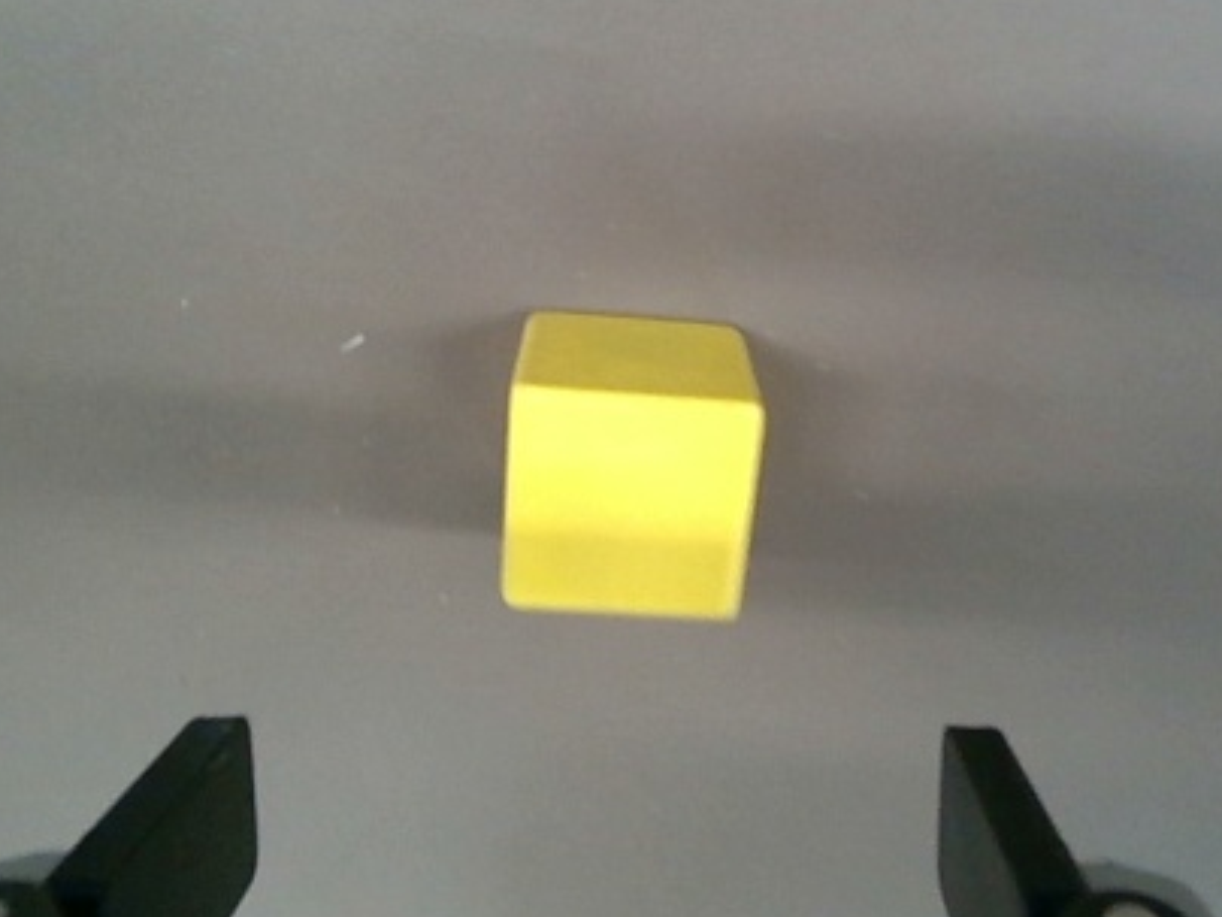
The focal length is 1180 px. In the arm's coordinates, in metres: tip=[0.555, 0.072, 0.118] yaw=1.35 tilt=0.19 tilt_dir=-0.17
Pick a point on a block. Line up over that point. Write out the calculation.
Block: pixel (633, 464)
Spot straight below the gripper: (623, 521)
Error right in the picture ≈ 0.002 m
Error up in the picture ≈ 0.013 m
Picture right, in the arm's axes = (cos(yaw), sin(yaw)) = (cos(1.35), sin(1.35)) = (0.219, 0.976)
Picture up, in the arm's axes = (-sin(yaw), cos(yaw)) = (-0.976, 0.219)
Move = error right · picture right + error up · picture up = 0.002 · (0.219, 0.976) + 0.013 · (-0.976, 0.219) = (-0.012, 0.005) m
Target = tip + move = (0.555, 0.072) + (-0.012, 0.005) = (0.543, 0.077) m
Length of the move = √((-0.012)² + 0.005²) = 0.013 m
Lined up before moving (within 0.02 m)? 0.013 < 0.02, so yes
